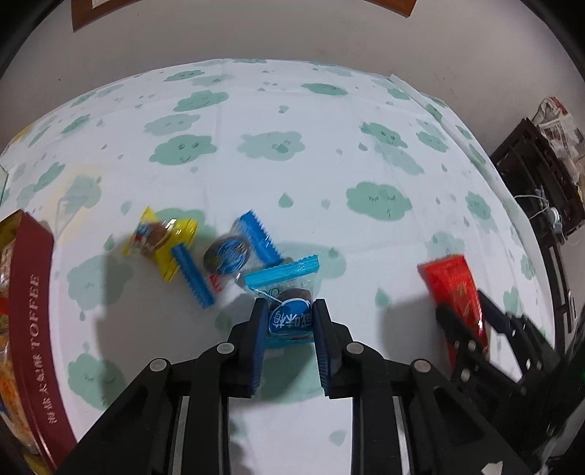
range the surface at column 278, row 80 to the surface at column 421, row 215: 10.7 in
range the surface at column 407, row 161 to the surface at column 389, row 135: 1.9 in
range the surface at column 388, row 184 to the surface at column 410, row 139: 4.8 in
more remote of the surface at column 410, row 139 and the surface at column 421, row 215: The surface at column 410, row 139
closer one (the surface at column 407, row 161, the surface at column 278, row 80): The surface at column 407, row 161
